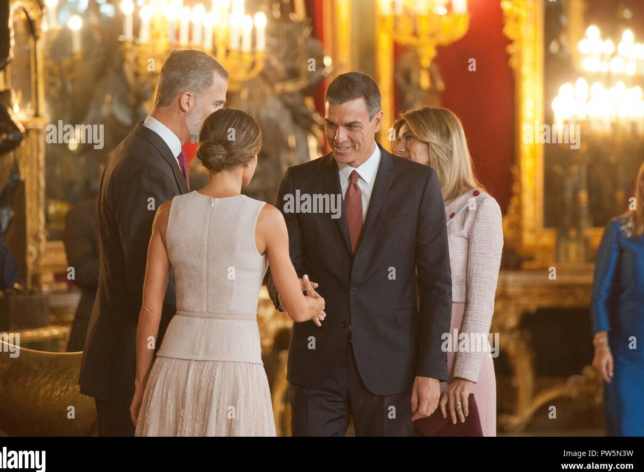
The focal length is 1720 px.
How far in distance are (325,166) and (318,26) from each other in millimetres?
8883

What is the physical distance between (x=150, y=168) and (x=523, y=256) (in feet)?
33.1

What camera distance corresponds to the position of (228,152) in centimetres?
505

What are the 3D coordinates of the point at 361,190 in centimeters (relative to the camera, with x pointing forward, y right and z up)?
(595, 14, 16)

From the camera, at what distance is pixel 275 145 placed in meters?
13.8

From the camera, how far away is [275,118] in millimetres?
13877

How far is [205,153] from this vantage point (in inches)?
199

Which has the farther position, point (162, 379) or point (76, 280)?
point (76, 280)

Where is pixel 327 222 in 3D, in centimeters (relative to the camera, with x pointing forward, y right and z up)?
(583, 2, 5)

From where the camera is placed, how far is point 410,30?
47.9ft

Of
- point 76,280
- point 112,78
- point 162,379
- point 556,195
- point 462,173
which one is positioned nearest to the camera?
point 162,379

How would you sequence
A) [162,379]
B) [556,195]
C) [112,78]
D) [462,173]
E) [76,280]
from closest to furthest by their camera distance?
[162,379] → [462,173] → [76,280] → [112,78] → [556,195]

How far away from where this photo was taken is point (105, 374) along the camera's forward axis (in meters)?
5.57

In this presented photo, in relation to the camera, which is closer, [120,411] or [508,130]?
[120,411]

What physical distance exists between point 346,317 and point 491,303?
0.66 metres

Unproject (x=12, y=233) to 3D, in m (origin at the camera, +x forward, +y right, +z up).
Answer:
(11.17, -2.02, 0.02)

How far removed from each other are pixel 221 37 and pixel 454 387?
7.02m

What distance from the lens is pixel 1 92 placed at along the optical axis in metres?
10.1

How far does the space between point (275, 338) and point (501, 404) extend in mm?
2152

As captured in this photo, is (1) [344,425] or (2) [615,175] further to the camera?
(2) [615,175]

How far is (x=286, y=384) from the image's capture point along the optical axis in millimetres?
13355

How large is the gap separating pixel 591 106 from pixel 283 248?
1023 centimetres

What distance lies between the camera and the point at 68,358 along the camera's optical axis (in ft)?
22.6
